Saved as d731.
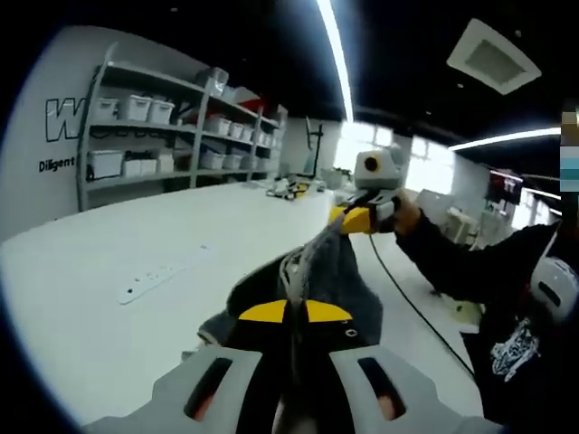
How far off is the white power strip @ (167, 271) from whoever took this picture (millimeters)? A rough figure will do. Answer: Around 311 millimetres
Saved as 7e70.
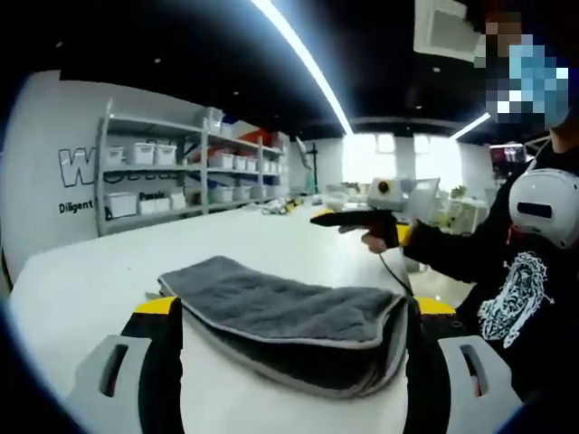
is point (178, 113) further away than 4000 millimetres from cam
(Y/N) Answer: N
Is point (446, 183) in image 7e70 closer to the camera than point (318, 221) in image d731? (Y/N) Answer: N
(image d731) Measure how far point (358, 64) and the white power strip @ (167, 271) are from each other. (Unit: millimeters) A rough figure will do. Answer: Around 3711 millimetres
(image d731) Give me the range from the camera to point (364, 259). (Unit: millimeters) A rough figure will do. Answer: Around 523 millimetres
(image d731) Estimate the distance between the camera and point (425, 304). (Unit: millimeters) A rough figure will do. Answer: Around 319 millimetres
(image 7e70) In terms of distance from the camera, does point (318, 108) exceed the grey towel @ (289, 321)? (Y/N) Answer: Y
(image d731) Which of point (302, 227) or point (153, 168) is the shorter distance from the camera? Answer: Point (302, 227)
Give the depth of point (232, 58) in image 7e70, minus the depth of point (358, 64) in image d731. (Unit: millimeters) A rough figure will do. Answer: -495 millimetres
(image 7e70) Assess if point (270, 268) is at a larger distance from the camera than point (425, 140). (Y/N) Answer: N
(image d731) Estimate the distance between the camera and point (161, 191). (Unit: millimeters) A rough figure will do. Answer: Around 2399 millimetres
